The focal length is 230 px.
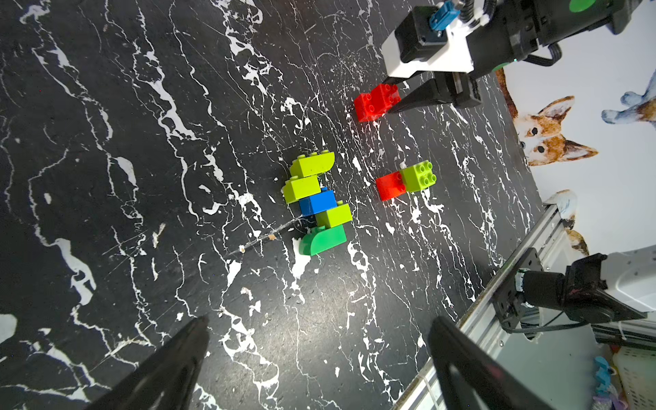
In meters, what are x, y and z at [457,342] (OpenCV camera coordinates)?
(0.049, 0.048, 0.082)

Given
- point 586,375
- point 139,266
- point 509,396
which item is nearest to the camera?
point 509,396

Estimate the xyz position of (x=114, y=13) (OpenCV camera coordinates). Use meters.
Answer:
(-0.192, -0.164, 0.213)

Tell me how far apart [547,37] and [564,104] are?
515 millimetres

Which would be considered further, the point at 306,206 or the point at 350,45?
the point at 350,45

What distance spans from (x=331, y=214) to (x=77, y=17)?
0.932 ft

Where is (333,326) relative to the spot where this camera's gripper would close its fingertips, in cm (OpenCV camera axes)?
(1.5, 8.7, 17.3)

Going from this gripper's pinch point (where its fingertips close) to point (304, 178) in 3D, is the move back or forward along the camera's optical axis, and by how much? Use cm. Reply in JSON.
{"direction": "forward", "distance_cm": 14.9}

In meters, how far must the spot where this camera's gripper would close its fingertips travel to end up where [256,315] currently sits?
0.162

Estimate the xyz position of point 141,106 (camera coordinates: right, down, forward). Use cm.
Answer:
(-16.6, -8.2, 21.2)

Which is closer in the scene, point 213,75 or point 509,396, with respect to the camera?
point 509,396

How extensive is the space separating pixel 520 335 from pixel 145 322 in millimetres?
604

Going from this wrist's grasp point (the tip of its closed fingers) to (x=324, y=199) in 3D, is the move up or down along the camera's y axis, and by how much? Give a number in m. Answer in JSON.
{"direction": "up", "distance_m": 0.052}

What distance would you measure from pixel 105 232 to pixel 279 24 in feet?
0.942

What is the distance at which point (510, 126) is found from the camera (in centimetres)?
55.2

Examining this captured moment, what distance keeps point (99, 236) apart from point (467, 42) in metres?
0.370

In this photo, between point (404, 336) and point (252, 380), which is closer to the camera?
point (252, 380)

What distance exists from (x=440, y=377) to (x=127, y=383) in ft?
0.350

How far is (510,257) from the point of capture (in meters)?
0.475

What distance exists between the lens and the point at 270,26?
287 millimetres

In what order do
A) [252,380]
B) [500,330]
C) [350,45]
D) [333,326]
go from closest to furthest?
1. [252,380]
2. [333,326]
3. [350,45]
4. [500,330]

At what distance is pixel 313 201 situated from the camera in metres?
0.245

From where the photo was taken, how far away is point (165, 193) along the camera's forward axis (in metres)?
0.211

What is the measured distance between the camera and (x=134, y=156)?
0.205m

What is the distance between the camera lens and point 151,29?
0.225 m

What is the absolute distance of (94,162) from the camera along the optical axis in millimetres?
191

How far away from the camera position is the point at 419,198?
14.45 inches
